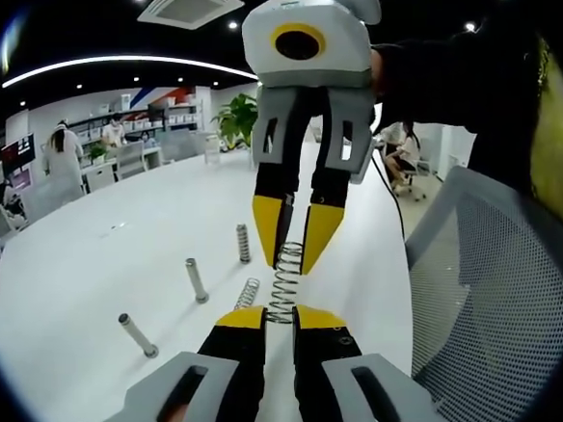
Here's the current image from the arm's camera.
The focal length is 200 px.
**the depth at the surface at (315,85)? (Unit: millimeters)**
117 mm

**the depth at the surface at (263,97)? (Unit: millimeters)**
131 mm

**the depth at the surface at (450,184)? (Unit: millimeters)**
238 mm

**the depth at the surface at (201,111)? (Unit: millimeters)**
5712 mm

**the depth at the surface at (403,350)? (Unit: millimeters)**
137 mm

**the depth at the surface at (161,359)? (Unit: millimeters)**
130 mm

